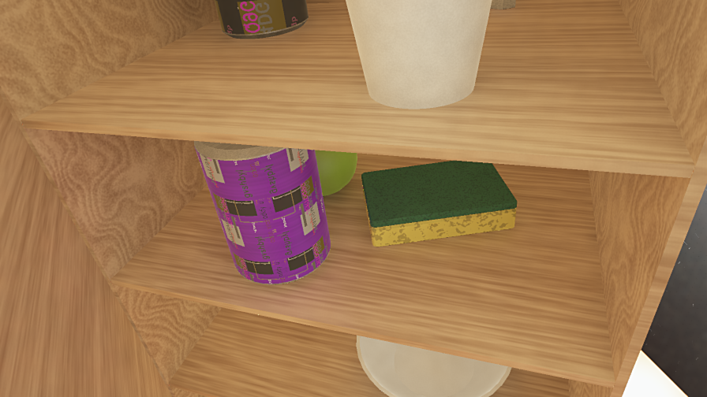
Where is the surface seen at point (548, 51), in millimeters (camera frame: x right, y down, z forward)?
(117, -88, 279)

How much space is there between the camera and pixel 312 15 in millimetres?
416

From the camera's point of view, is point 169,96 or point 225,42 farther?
point 225,42

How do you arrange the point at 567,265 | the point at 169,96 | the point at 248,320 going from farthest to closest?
the point at 248,320 → the point at 567,265 → the point at 169,96

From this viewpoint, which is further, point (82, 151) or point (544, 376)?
point (544, 376)

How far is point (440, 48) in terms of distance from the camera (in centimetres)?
21.1

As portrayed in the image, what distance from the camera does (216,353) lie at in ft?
1.48

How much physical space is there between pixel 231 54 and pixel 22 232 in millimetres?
183

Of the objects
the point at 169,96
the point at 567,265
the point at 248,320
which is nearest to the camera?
the point at 169,96

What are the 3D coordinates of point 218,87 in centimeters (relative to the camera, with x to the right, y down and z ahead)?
(-8.4, -6.9, 28.8)

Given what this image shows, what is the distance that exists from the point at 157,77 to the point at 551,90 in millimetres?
249

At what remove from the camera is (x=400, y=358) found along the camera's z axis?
1.380ft

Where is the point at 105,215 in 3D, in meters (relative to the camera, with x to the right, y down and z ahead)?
(-0.183, 0.013, 0.343)

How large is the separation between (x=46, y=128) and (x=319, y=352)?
291 mm

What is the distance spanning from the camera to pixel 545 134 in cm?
19.8

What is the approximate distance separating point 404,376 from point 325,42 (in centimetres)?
28.6

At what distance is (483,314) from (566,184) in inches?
6.53

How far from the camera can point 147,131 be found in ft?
0.81

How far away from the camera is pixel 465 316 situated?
29.0cm

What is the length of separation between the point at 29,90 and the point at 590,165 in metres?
0.31

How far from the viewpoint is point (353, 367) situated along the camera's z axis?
0.42m

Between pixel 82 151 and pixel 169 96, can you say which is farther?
pixel 82 151

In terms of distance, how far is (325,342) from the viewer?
44.9cm
